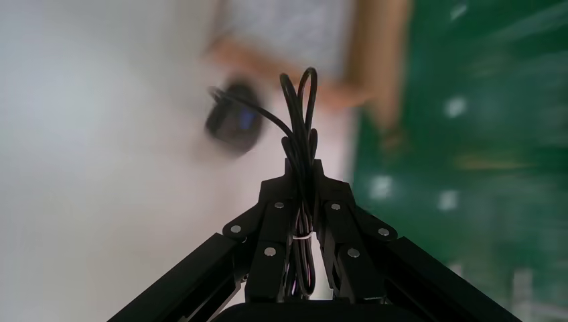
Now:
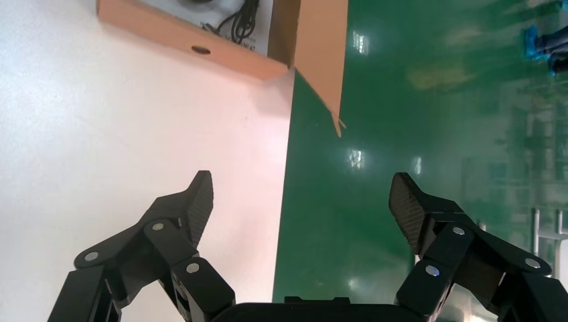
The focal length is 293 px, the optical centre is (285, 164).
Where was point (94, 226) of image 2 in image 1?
[197, 228]
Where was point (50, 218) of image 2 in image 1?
[164, 218]
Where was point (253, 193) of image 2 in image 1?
hidden
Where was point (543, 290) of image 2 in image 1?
on the gripper
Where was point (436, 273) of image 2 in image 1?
on the gripper
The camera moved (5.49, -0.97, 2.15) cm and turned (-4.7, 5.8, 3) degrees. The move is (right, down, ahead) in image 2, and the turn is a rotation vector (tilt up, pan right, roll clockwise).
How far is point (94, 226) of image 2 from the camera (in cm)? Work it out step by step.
In image 1: (197, 228)
Lens distortion: small
Without the rotation = (197, 228) rotated by (4.7, -5.8, -3) degrees = (168, 210)
Parallax in x = 168 − 94 = 74 px
Pixels from centre = 168 − 285 = -117 px
Depth = (focal length × move right − pixels from centre × move ahead) / parallax = (293 × 5.49 − (-117) × 2.15) / 74 = (1608.57 − (-251.55)) / 74 = 1860.12 / 74 = 25.1 cm
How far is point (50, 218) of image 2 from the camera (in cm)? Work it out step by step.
In image 1: (164, 218)
Lens distortion: small
Without the rotation = (164, 218) rotated by (4.7, -5.8, -3) degrees = (132, 203)
Parallax in x = 132 − 50 = 82 px
Pixels from centre = 132 − 285 = -153 px
Depth = (focal length × move right − pixels from centre × move ahead) / parallax = (293 × 5.49 − (-153) × 2.15) / 82 = (1608.57 − (-328.95)) / 82 = 1937.52 / 82 = 23.6 cm
